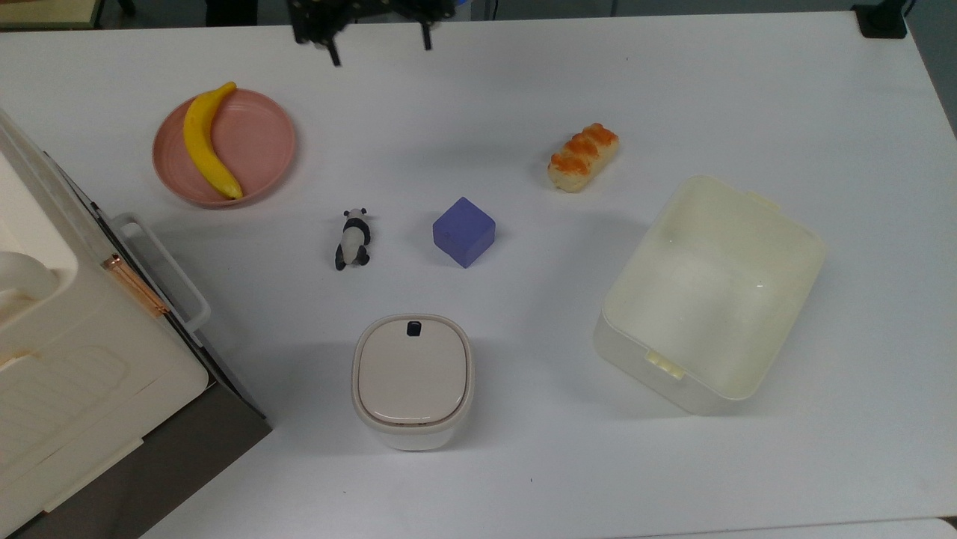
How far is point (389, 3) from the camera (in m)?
0.594
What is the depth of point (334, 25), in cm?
61.0
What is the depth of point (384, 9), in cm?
60.0
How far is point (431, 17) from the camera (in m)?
0.634
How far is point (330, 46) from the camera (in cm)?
64.6
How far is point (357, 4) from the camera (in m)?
0.588
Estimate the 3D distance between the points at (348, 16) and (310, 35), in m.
0.051
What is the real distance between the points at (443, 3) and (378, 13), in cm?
6.1
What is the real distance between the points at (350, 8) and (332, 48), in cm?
6.7
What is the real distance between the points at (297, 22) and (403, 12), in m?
0.096
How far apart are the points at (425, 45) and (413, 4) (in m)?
0.058
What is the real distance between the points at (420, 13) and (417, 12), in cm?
0.7
